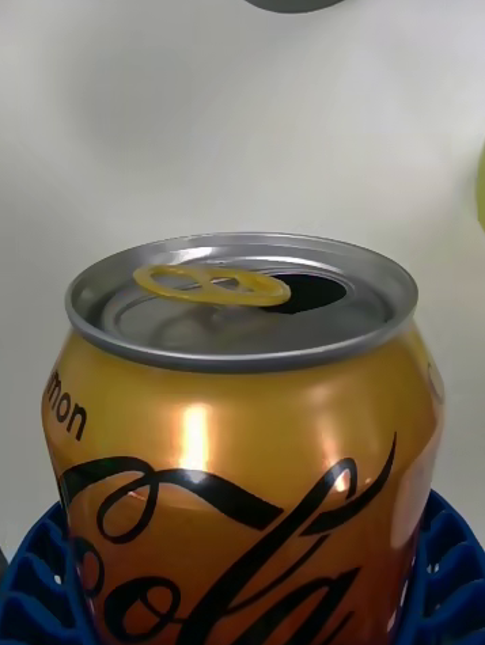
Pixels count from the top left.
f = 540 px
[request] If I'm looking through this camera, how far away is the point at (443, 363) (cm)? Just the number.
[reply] 38.0
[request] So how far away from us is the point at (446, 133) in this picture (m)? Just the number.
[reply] 0.414
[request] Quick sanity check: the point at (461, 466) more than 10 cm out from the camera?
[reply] yes
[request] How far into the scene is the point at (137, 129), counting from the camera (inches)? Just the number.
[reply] 18.5
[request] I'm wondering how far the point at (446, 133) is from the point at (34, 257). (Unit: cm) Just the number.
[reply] 35.4
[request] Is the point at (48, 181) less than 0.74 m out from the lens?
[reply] yes
